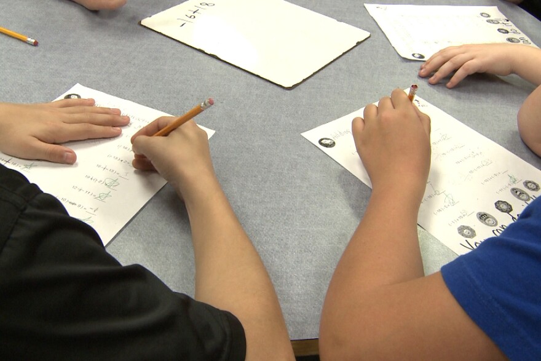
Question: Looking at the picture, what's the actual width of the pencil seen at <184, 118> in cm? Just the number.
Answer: 0.8

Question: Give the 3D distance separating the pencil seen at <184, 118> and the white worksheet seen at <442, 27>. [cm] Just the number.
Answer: 55.5

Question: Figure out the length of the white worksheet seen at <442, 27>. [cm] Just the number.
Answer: 27.4

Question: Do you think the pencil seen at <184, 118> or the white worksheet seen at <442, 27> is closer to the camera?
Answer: pencil

